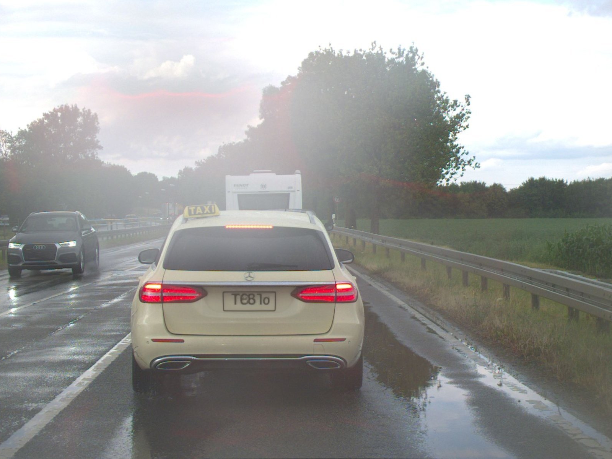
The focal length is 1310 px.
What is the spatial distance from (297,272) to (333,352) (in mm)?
631

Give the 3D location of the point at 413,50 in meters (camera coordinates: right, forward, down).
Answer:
(6.10, 74.38, -10.12)

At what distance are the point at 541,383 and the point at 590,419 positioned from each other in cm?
184

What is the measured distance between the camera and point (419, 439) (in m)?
8.64

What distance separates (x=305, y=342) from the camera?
31.5 ft

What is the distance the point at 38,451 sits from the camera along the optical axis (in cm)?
818

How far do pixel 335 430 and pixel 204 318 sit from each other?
1311 mm

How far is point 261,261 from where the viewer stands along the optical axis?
31.4 feet

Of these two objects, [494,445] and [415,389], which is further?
[415,389]

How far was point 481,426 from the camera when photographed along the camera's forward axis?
355 inches

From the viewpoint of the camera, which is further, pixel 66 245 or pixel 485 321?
pixel 66 245

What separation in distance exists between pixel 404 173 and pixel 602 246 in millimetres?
32662

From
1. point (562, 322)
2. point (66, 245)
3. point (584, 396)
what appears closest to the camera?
point (584, 396)

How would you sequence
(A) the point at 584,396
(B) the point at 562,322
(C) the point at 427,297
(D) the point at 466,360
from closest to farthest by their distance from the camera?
(A) the point at 584,396 → (D) the point at 466,360 → (B) the point at 562,322 → (C) the point at 427,297

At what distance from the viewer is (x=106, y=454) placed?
8.61 meters

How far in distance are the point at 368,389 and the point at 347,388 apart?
40cm

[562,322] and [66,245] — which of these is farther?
[66,245]

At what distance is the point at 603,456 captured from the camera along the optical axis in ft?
26.3

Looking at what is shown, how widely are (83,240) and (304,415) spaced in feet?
78.9

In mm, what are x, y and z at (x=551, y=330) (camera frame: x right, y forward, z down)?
(2691, 14320, 1098)

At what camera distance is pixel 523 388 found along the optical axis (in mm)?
10994

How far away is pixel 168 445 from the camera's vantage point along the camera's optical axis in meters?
9.57

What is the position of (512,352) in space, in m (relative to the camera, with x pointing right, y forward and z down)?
(2.12, 13.43, 1.25)
